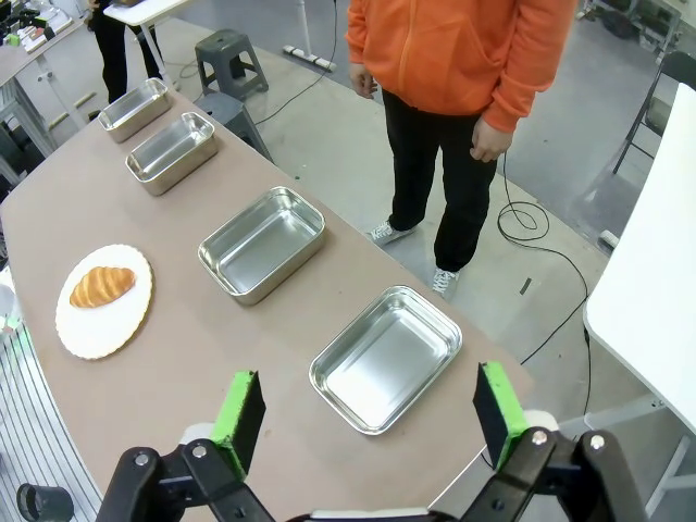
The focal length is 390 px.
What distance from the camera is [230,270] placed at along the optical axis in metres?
0.620

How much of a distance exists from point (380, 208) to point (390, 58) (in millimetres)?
1059

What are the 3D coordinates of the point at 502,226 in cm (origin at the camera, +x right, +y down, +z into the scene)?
(71.0, -19.7, 170.2)

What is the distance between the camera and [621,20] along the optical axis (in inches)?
104.16

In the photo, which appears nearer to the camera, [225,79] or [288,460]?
[288,460]

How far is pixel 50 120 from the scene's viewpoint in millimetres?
2591

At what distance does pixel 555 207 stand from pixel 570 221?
105 millimetres

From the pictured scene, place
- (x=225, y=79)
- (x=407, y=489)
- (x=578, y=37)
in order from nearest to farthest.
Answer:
(x=407, y=489), (x=225, y=79), (x=578, y=37)

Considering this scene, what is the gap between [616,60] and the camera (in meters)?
2.445

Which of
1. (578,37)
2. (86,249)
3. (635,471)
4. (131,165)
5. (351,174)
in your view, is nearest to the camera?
(86,249)

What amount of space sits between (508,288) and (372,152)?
3.212 feet

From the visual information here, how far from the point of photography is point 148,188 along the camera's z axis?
68.8 cm

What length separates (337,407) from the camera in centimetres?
47.4

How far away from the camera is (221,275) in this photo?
1.997 ft

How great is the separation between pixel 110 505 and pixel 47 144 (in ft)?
9.070

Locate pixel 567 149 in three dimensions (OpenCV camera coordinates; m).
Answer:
(1.247, -0.685, 1.925)

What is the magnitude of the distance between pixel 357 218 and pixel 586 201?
1194 millimetres

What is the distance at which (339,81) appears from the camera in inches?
91.23

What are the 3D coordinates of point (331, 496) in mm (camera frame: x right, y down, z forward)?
(-23, 292, 447)

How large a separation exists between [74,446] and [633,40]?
480.0 centimetres

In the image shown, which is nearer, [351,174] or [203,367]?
[203,367]

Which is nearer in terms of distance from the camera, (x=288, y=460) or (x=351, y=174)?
(x=288, y=460)

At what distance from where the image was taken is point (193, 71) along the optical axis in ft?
8.498
